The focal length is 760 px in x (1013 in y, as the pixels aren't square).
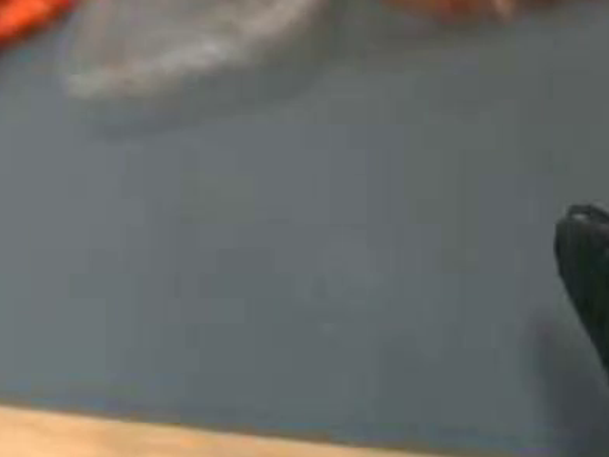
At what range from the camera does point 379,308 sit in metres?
0.19

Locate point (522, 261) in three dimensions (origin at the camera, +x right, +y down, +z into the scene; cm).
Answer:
(4.8, 0.5, 18.2)

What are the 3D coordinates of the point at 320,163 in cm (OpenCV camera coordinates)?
(0.4, -1.4, 22.1)

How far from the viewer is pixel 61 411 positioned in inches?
8.75

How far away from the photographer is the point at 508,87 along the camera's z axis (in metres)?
0.20

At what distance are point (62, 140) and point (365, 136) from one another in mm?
131

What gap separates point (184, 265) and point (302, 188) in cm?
4.0

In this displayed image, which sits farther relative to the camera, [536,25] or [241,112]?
[241,112]

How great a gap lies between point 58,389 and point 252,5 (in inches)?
4.64

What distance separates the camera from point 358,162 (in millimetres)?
216

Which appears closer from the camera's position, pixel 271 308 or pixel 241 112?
pixel 271 308

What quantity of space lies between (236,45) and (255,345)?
8.3 centimetres

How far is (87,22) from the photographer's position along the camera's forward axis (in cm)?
29.7

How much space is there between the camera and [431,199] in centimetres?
20.0

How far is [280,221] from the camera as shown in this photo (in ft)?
0.72

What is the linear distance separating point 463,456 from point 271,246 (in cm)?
7.2

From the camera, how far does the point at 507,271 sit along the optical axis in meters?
0.18

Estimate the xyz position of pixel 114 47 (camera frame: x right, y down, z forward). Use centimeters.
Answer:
(-7.3, -5.2, 28.1)

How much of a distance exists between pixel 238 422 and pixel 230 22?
0.362ft

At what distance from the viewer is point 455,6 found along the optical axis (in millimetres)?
219
